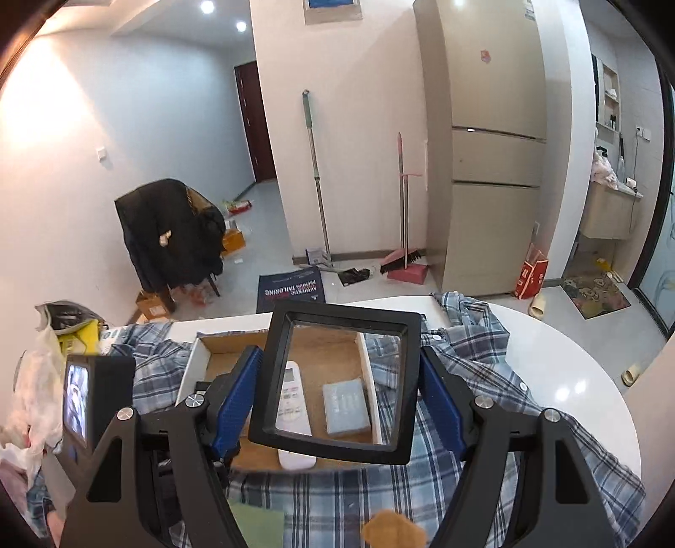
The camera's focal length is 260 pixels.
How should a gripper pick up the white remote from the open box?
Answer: Grip it gently across its narrow sides
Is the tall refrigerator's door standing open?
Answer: No, it is closed
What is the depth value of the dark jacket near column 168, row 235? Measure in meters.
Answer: 1.18 meters
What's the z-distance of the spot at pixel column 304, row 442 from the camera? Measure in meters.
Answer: 0.09 meters
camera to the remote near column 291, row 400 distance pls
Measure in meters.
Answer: 0.28 meters
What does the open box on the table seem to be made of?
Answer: It seems to be made of cardboard.
